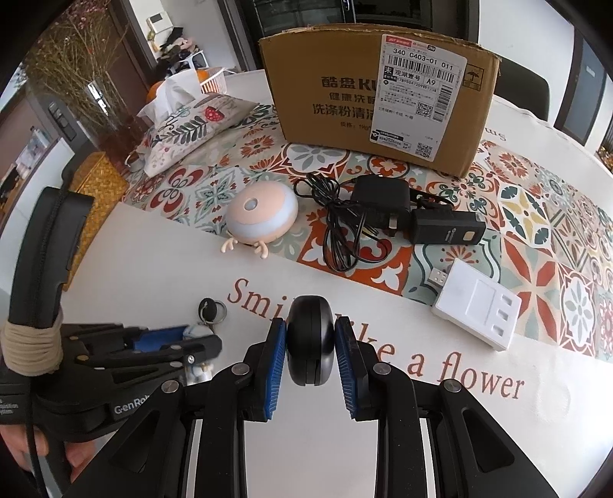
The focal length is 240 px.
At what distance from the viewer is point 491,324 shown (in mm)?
136

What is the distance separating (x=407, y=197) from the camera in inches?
7.34

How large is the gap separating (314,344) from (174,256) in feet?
0.700

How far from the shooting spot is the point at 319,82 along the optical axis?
190 millimetres

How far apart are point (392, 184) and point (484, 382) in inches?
7.41

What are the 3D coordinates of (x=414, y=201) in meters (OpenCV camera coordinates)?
(0.101, -0.060, 0.206)

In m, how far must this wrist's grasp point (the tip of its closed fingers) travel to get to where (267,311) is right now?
0.072

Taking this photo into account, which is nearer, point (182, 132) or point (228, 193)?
point (228, 193)

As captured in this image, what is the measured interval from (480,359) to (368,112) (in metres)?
0.250

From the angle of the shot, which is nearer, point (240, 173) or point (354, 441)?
point (354, 441)

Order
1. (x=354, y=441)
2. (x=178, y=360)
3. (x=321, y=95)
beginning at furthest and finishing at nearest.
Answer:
(x=321, y=95)
(x=354, y=441)
(x=178, y=360)

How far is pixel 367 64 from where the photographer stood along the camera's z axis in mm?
153

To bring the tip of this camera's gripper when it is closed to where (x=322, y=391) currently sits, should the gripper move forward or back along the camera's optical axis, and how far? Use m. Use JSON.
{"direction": "forward", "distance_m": 0.026}

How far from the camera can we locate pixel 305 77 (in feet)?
0.619

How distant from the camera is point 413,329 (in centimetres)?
16.4

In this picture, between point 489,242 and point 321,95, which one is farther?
point 321,95

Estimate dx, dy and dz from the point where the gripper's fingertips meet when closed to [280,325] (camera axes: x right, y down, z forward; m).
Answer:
(-0.015, -0.007, -0.020)

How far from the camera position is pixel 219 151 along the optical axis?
0.324 meters

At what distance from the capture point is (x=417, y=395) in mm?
67

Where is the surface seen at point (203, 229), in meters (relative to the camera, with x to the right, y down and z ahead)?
(-0.122, -0.040, 0.249)

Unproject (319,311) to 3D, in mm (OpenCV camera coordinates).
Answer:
(5, 23, 113)

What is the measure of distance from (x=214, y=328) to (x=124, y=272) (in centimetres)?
18.0

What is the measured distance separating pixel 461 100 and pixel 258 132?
29.5 cm

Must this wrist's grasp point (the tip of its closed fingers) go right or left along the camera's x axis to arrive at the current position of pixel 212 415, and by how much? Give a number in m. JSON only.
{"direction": "left", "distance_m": 0.029}

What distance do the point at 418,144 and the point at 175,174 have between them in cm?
35.7

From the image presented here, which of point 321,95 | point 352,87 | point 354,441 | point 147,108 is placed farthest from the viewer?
point 147,108

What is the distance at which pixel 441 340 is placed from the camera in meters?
0.155
